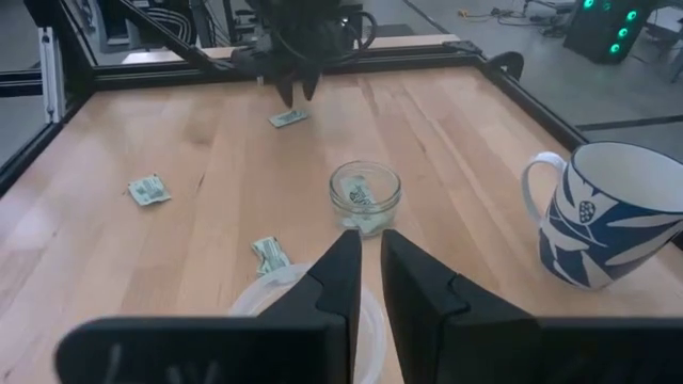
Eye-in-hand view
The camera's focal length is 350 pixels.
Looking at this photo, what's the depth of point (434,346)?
The depth is 7 cm.

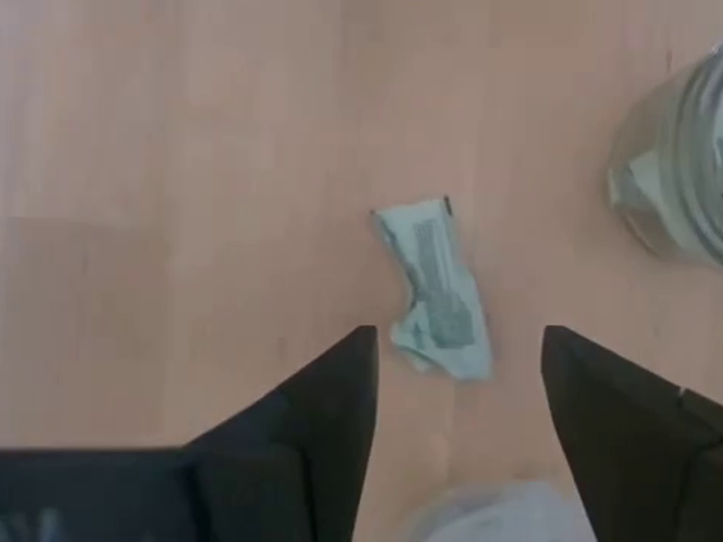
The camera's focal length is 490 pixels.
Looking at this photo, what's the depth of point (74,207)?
The depth is 15 cm.

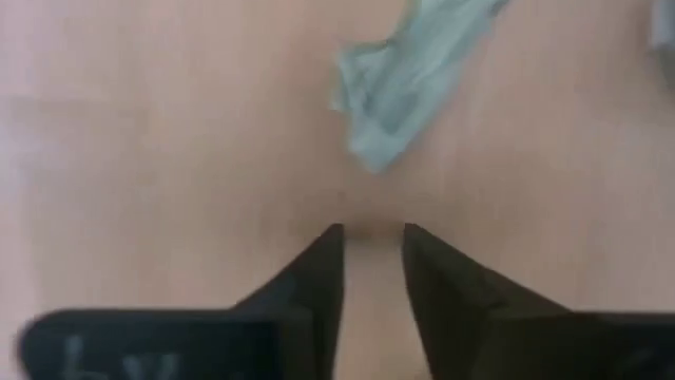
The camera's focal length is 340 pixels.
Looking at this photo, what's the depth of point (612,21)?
The depth is 9 cm.

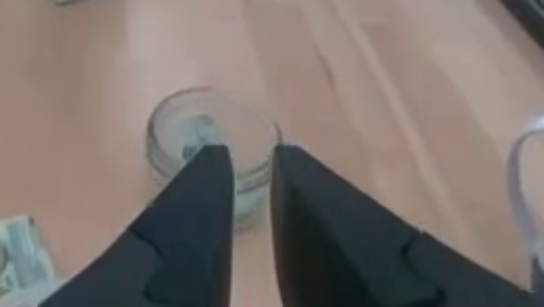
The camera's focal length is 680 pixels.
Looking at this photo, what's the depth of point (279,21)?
The depth is 54 cm.

